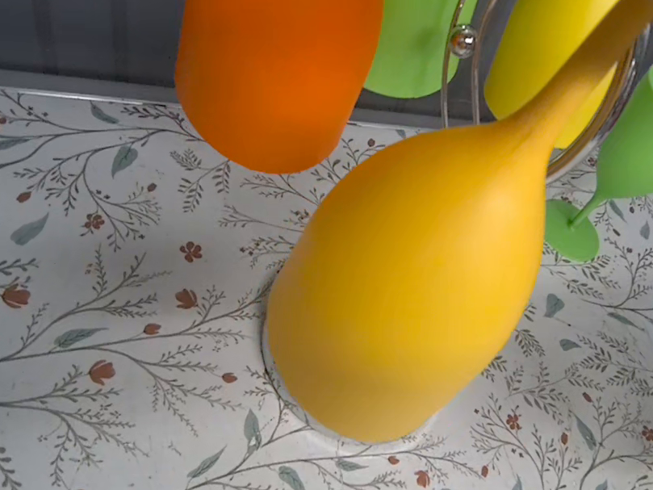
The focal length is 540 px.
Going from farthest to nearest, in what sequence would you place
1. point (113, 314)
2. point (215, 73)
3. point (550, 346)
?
point (550, 346)
point (113, 314)
point (215, 73)

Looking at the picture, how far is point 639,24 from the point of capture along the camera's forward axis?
0.11 meters

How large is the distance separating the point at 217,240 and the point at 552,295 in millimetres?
314

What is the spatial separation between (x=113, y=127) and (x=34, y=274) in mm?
144

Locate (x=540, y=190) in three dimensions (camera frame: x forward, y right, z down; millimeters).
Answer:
(146, 58, -13)

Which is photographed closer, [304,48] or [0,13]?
[304,48]

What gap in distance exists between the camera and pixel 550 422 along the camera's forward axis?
424mm

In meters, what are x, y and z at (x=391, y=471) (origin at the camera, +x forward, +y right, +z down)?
(0.368, 0.047, 0.151)

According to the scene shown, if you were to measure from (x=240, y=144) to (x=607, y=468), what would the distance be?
1.245ft

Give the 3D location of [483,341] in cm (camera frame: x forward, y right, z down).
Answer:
(16.1, 4.9, 2.8)

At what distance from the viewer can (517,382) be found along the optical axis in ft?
1.44

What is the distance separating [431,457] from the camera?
38.1 cm

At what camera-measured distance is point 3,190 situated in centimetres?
41.5

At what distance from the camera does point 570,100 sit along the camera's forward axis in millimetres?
124

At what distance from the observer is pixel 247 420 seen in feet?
1.19

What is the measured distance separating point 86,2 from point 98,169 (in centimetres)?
13.0

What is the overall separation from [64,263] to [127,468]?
14.5 cm

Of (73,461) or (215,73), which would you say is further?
(73,461)

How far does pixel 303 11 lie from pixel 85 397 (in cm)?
26.2

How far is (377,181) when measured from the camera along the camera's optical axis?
15.8 centimetres

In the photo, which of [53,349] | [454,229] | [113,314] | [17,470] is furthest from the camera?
[113,314]

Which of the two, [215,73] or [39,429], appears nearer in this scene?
[215,73]

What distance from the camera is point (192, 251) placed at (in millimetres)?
429
